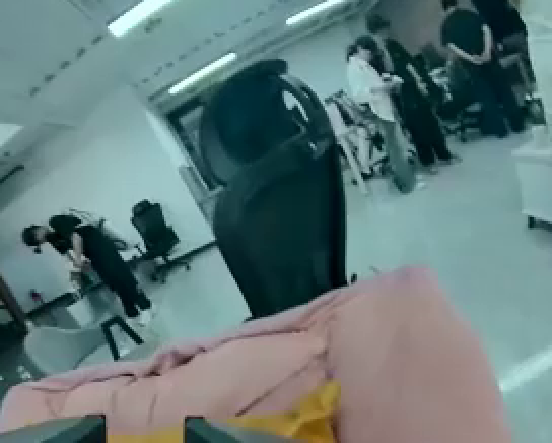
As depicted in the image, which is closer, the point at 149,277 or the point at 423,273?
the point at 423,273

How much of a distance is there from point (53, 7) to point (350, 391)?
310.2 centimetres

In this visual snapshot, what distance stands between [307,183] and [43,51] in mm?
3194

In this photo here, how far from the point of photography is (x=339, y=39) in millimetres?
5072

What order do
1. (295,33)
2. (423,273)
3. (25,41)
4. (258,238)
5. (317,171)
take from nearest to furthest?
(423,273) → (258,238) → (317,171) → (25,41) → (295,33)

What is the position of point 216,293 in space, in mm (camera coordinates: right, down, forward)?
(-563, 709, 2962)

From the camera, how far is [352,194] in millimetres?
4022

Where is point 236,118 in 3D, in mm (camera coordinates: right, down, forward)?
(-58, -170, 511)

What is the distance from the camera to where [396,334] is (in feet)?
0.88

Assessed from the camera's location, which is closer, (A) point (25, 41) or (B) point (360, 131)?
(A) point (25, 41)

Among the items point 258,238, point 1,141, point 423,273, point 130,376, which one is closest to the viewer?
point 423,273

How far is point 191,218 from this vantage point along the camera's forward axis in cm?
418.5

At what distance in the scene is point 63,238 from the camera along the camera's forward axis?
7.323ft

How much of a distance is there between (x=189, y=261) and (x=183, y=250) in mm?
186

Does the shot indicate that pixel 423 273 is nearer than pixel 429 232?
Yes

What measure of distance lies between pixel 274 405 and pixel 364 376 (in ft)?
0.29

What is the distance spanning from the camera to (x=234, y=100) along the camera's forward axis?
502mm

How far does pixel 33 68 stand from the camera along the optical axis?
2.34m

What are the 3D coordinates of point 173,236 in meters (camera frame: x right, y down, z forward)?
(-1.386, 0.196, 4.096)

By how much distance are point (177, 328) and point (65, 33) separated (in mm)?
3050

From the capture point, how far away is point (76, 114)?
11.696ft

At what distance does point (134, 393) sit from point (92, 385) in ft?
0.28

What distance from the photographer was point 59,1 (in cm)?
186.5
